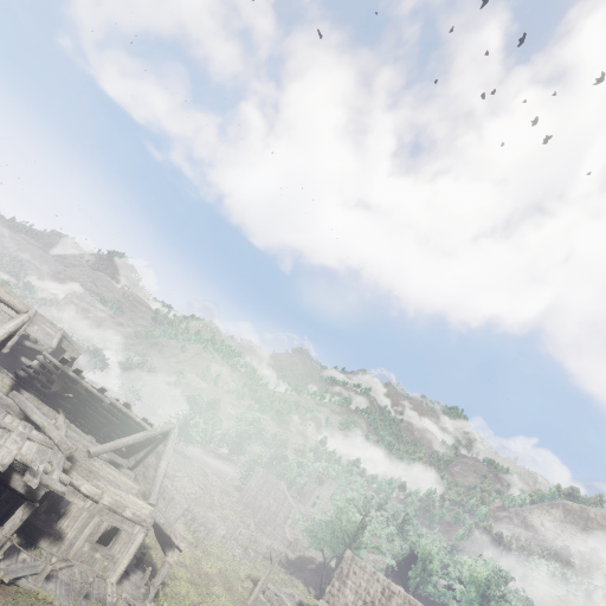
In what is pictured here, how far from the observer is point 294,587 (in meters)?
33.2

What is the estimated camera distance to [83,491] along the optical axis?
14967 mm

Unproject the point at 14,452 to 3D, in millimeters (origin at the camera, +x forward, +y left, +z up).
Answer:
(12175, 9335, -4941)

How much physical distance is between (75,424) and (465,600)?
45378mm

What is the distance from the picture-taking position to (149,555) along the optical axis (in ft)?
70.9

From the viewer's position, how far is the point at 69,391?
2052 centimetres

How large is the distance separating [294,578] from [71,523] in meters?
29.4

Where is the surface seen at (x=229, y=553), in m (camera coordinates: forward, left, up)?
(31.91, 6.42, -22.08)

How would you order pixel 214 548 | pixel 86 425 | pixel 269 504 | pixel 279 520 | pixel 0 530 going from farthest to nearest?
pixel 269 504, pixel 279 520, pixel 214 548, pixel 86 425, pixel 0 530

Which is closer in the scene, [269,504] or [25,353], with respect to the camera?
[25,353]

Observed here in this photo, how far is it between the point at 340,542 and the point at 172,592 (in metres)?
19.8

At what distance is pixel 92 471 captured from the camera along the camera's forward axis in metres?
15.3

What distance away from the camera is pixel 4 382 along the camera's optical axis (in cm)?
1910

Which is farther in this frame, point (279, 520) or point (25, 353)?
point (279, 520)

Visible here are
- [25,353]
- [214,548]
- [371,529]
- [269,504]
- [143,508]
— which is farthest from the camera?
[269,504]

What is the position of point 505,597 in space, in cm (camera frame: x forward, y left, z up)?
(3903, -2223, -3234)

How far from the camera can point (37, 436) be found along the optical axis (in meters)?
14.1

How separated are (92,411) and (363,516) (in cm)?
2638

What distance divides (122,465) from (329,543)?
2330 cm

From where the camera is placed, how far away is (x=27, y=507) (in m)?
12.3

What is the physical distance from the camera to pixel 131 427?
21275 millimetres

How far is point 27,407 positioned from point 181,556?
14.9m

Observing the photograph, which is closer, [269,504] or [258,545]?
[258,545]
